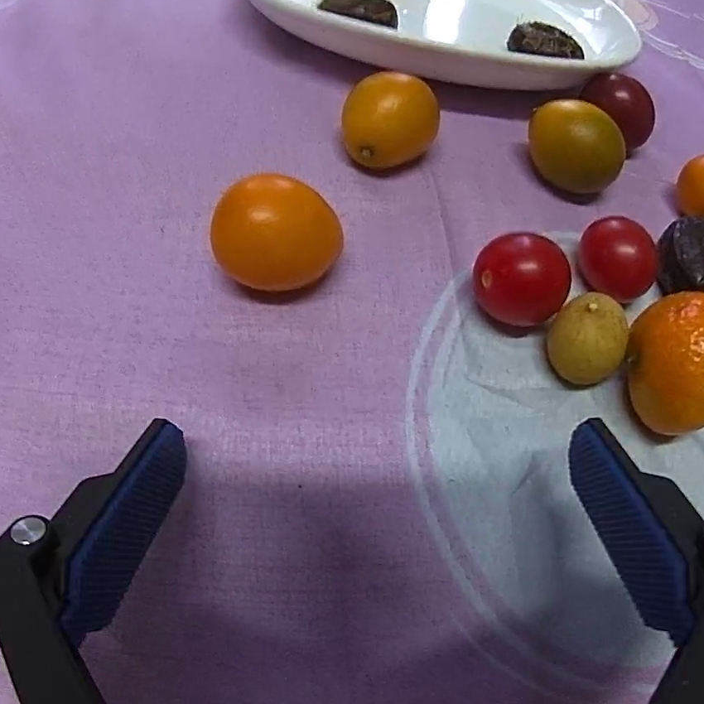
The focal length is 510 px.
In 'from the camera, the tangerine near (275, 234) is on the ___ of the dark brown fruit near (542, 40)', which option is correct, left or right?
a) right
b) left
b
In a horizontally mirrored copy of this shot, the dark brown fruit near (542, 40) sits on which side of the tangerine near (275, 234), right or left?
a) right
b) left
b
